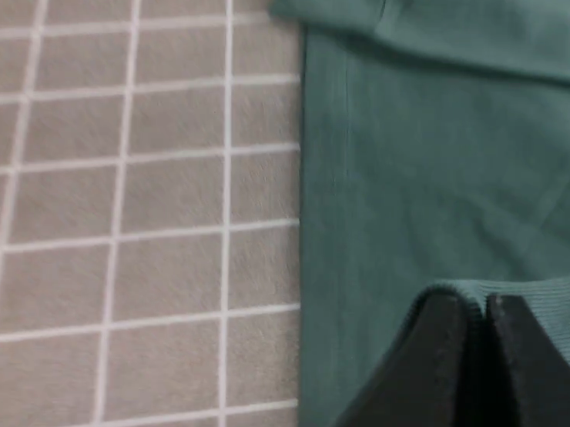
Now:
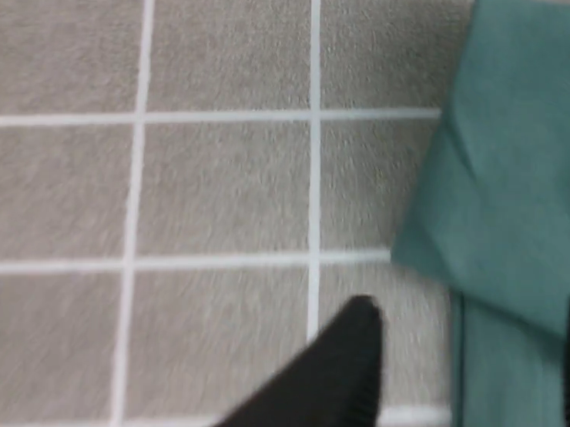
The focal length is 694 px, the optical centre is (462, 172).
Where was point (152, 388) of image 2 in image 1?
[149, 74]
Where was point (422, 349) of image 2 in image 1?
[285, 53]
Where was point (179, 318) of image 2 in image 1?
[162, 47]
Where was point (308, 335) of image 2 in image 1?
[227, 50]
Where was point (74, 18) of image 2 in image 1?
out of view
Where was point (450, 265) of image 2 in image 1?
[297, 15]
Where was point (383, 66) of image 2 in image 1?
out of view
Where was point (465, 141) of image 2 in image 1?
out of view
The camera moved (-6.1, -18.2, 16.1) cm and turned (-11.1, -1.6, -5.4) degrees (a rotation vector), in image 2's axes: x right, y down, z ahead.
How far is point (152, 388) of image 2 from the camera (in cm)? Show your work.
Same point in image 1: (149, 74)
Lens distortion: small
Without the rotation = (149, 74) rotated by (11.1, 1.6, 5.4) degrees = (174, -97)
Parallax in y = -97 - 388 = -485 px
Pixels from centre = -97 - 172 = -269 px
Depth = (focal length * move down - pixels from centre * move ahead) / parallax = (694 * (-18.2) - (-269) * 16.1) / (-485) = (-12630.8 - (-4330.9)) / (-485) = -8299.9 / (-485) = 17.1 cm
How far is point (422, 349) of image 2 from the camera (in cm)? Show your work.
Same point in image 1: (285, 53)
Lens distortion: small
Without the rotation = (285, 53) rotated by (11.1, 1.6, 5.4) degrees = (315, -107)
Parallax in y = -107 - 349 = -456 px
Pixels from centre = -107 - 172 = -279 px
Depth = (focal length * move down - pixels from centre * move ahead) / parallax = (694 * (-18.2) - (-279) * 16.1) / (-456) = (-12630.8 - (-4491.9)) / (-456) = -8138.9 / (-456) = 17.8 cm
